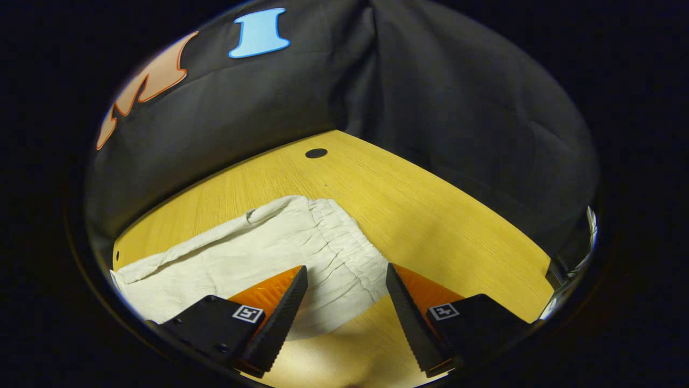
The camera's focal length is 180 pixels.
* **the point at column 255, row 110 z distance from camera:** 350 mm.
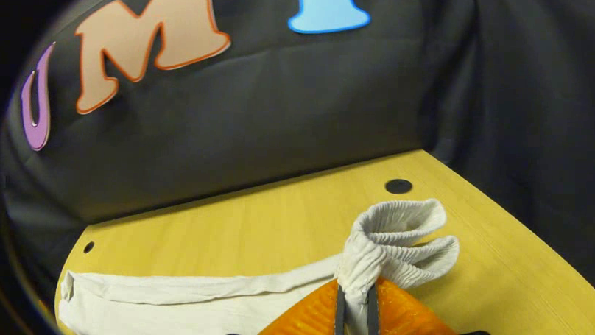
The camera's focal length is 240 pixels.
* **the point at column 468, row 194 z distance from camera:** 384 mm.
